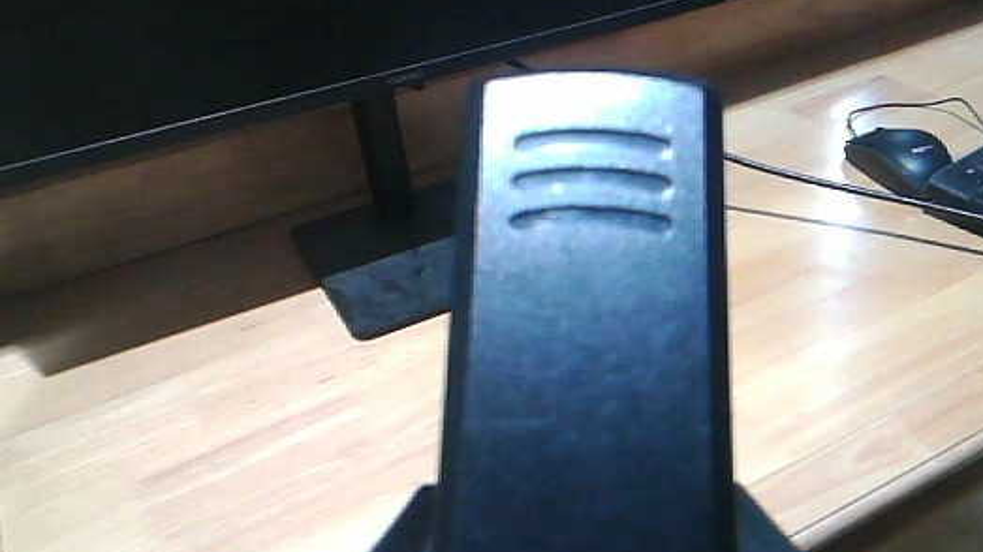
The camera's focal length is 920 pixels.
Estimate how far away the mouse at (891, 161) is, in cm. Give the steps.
Physical size ≈ 5.6 cm
Edge pixels: (878, 183), (913, 129)
Size in pixels = √((913 − 878)² + (183 − 129)²) = 64 px
Depth = focal length × physical size / size in pixels = 920 × 5.6 / 64 = 80.5 cm
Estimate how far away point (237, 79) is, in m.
0.57
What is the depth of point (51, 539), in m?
0.52
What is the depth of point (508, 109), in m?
0.12
